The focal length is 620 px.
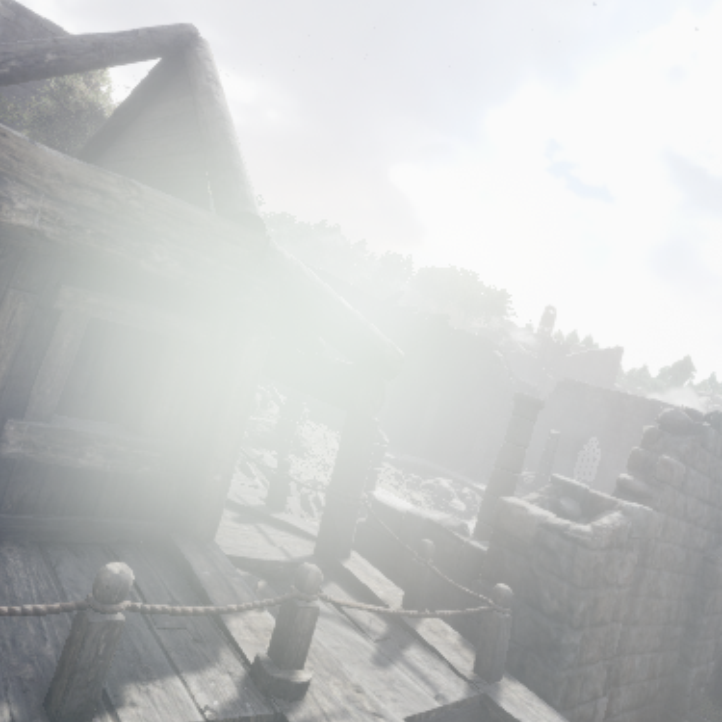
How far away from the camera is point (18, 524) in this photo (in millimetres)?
5519

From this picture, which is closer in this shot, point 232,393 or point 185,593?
point 185,593

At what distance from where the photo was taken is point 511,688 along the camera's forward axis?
6.04m

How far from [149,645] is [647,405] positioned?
119 ft

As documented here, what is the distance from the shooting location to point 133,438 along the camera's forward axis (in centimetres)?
589

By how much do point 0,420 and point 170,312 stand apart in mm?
1487

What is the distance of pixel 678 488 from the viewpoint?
9.76 metres

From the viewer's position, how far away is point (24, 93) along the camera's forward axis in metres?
24.5

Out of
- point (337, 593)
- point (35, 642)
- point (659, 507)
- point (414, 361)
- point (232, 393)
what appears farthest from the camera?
point (414, 361)

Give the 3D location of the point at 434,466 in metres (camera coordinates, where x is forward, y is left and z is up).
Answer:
(27.08, -3.28, -4.33)

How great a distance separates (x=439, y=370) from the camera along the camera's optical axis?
116ft

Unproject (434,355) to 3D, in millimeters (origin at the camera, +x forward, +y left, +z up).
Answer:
(35116, -4321, 485)

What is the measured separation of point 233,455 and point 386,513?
401 centimetres

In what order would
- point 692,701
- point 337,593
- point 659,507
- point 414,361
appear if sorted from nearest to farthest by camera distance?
point 337,593 < point 659,507 < point 692,701 < point 414,361

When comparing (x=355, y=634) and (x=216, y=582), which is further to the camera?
(x=355, y=634)

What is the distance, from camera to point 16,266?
5167mm

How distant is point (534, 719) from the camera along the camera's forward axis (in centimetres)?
565

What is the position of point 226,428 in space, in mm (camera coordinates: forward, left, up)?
(6405, 1270, -604)

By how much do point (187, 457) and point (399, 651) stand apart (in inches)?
107

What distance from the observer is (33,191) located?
5059mm

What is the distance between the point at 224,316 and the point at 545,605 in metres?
4.97

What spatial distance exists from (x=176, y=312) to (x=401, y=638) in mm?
3842

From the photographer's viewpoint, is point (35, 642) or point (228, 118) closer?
point (35, 642)
